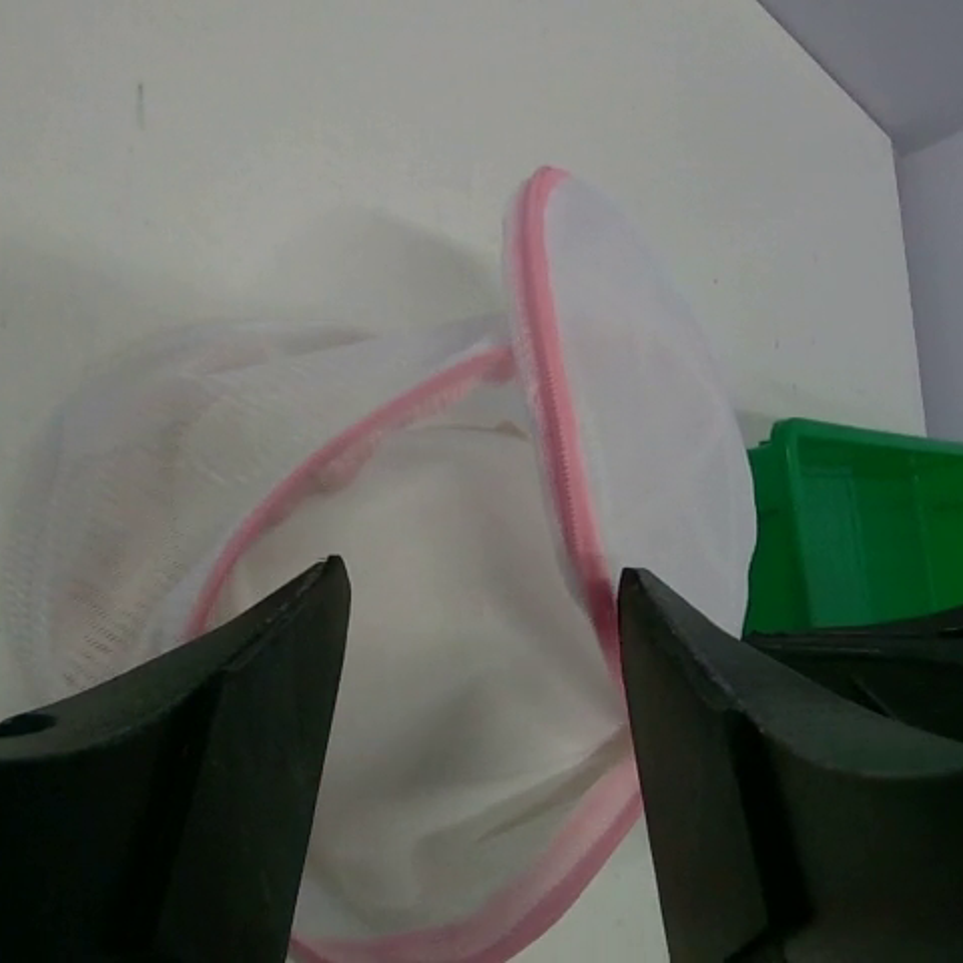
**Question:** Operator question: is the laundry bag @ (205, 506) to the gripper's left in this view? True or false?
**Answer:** True

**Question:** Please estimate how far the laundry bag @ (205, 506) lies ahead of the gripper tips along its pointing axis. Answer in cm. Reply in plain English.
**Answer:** Depth-wise, along the approach, the laundry bag @ (205, 506) lies in front of the fingers by 6.8 cm.

